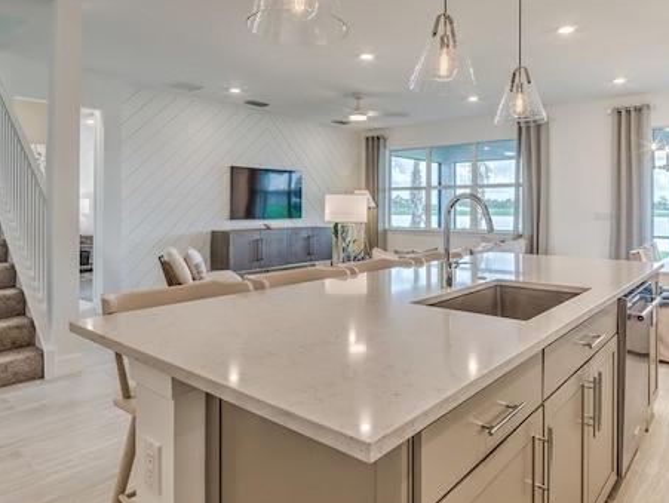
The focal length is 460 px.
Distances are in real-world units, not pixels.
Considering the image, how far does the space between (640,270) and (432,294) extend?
4.57 feet

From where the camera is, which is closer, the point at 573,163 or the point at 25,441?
the point at 25,441

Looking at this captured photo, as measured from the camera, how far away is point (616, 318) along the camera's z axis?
193cm

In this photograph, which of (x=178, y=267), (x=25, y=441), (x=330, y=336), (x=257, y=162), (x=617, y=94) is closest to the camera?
(x=330, y=336)

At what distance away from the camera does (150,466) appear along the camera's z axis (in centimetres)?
124

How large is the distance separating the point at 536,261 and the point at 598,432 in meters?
1.23

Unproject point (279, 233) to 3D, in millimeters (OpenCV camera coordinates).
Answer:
(-798, -288, 7090)

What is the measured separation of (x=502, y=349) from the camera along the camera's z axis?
1.11m

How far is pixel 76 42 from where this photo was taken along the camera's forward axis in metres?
3.63

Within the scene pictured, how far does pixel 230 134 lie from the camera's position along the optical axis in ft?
22.8

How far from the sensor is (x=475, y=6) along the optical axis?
325cm

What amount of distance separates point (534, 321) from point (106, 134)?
5659 millimetres

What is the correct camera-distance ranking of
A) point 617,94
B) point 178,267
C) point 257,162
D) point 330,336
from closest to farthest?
point 330,336 < point 178,267 < point 617,94 < point 257,162

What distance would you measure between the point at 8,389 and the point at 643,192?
22.6 ft

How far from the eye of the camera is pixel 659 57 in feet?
13.9

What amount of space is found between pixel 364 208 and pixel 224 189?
270cm

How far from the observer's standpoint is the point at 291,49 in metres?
4.40

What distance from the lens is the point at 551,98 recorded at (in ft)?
20.4

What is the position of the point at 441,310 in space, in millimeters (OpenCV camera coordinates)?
(361, 195, 1547)

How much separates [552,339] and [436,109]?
6.32m

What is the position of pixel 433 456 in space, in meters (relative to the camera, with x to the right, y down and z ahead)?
(0.19, 0.38, 0.89)

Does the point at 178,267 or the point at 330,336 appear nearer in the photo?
the point at 330,336

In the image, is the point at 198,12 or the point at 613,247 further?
the point at 613,247
